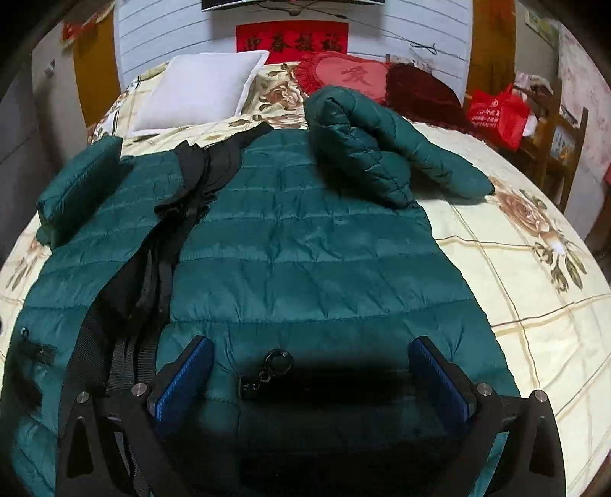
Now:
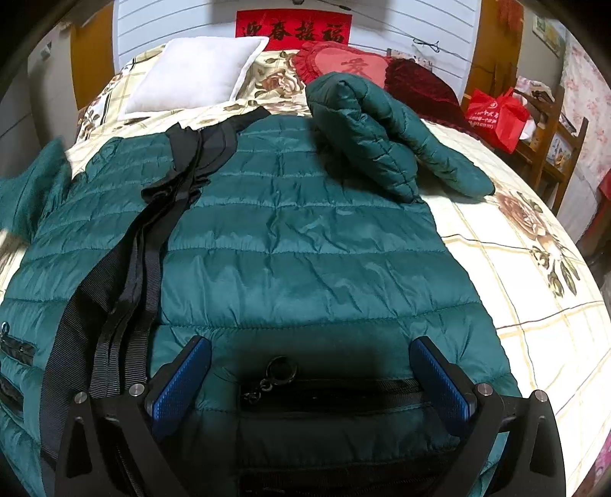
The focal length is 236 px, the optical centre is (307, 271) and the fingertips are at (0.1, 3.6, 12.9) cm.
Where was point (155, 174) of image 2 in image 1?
[166, 191]
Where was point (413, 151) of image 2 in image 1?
[406, 158]
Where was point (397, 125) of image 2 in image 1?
[387, 135]
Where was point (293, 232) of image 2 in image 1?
[293, 243]
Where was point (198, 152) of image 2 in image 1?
[206, 169]
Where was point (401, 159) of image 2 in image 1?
[393, 167]
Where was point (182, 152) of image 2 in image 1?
[190, 169]
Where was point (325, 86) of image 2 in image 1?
[317, 103]
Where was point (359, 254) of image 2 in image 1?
[353, 261]
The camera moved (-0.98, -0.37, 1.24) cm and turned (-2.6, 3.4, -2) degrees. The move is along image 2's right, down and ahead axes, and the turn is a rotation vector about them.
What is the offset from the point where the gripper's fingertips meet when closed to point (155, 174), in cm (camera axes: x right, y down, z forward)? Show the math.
In image 1: (166, 191)
Lens distortion: too large to triangulate
Depth ≈ 19.4 cm
Right of the camera ≈ -15.9 cm
Down from the camera ≈ -10.1 cm
Offset = (right, down, depth) - fingertips = (-15.9, -10.1, 19.4) - (0.1, 3.6, 12.9) = (-16.0, -13.7, 6.5) cm
Would the fingertips close on that exact spot? no
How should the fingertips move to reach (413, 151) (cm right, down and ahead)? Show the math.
In image 1: (406, 158)
Lens distortion: too large to triangulate
Depth ≈ 17.1 cm
Right of the camera ≈ 9.2 cm
Down from the camera ≈ -10.4 cm
Offset = (right, down, depth) - fingertips = (9.2, -10.4, 17.1) - (0.1, 3.6, 12.9) = (9.1, -14.0, 4.2) cm
Would the fingertips close on that exact spot? no
